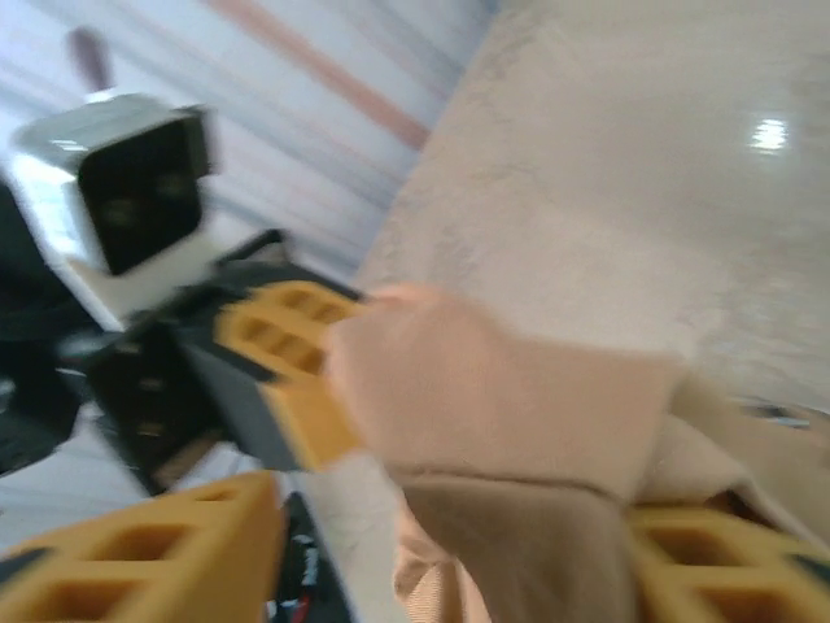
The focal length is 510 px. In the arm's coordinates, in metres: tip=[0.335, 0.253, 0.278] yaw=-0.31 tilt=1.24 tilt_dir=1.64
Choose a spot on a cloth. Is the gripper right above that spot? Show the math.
Cloth: at (509, 541)
Where the gripper would land: (828, 598)
Error right in the image: about 0.023 m, after correcting for the viewing angle (in raw pixels, the point is left of the landing spot)
Error up in the image: about -0.012 m, after correcting for the viewing angle (in raw pixels, the point is above the landing spot)
Image right, in the arm's axes = (cos(yaw), sin(yaw)) = (cos(-0.31), sin(-0.31)) = (0.952, -0.305)
Image up, in the arm's axes = (-sin(yaw), cos(yaw)) = (0.305, 0.952)
Move = error right * image right + error up * image up = 0.023 * (0.952, -0.305) + (-0.012) * (0.305, 0.952) = (0.018, -0.018) m
Goal = tip + move = (0.335, 0.253) + (0.018, -0.018) = (0.353, 0.235) m
Distance to move = sqrt(0.018^2 + (-0.018)^2) = 0.025 m
Lined up (within 0.02 m)? 0.025 >= 0.02, so no
